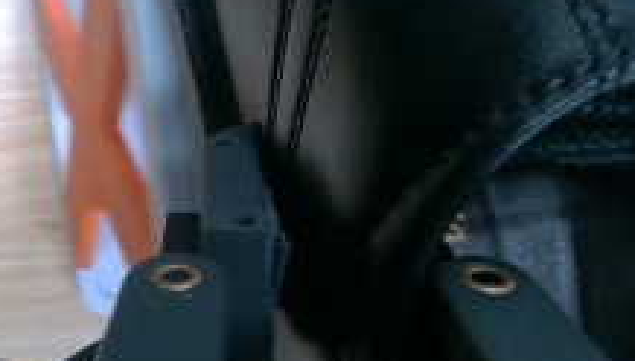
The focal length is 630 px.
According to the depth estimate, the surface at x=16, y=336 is 293 millimetres from the camera.
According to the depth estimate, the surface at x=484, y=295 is 74 millimetres from the camera.
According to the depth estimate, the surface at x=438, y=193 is 75 millimetres from the camera.
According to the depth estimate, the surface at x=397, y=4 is 78 millimetres from the camera.
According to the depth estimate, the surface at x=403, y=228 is 77 millimetres from the camera.
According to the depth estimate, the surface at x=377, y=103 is 80 millimetres from the camera.
